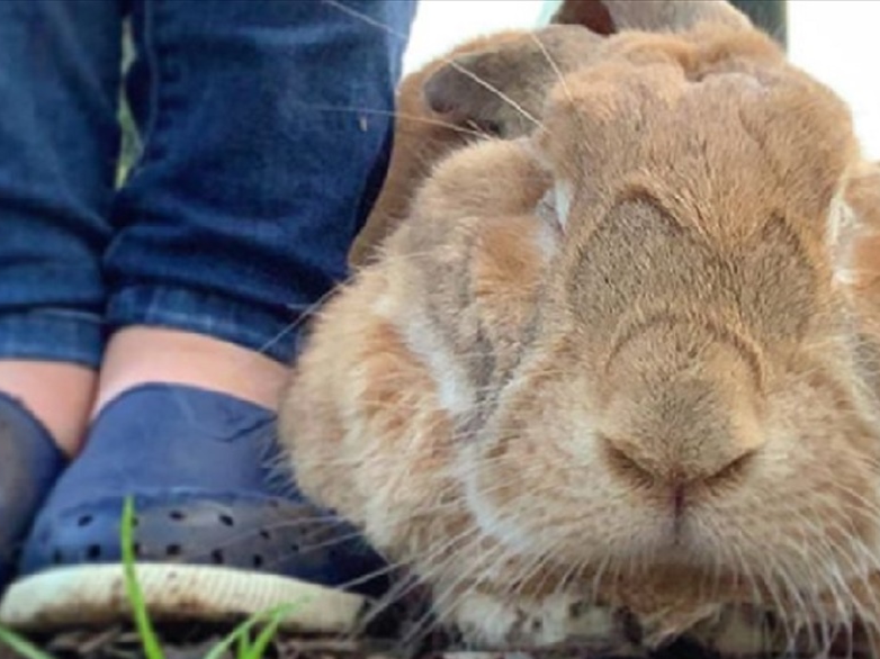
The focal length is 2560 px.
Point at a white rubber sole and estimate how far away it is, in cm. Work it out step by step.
Pixel: (170, 598)
Edges: (3, 595), (365, 601)
Span in the image = √((365 - 3)² + (601 - 595)²) = 362 px
True span ≈ 11.1 cm
Distance = focal length · true span / span in the image = 2560 · 11.1 / 362 = 78.5 cm
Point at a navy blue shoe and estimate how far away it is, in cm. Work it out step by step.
Pixel: (188, 522)
Edges: (39, 514), (379, 558)
Span in the image = √((379 - 39)² + (558 - 514)²) = 343 px
True span ≈ 10.7 cm
Distance = focal length · true span / span in the image = 2560 · 10.7 / 343 = 79.9 cm
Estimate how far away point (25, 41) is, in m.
0.679
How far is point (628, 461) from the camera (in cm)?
75.5
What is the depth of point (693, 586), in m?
0.826
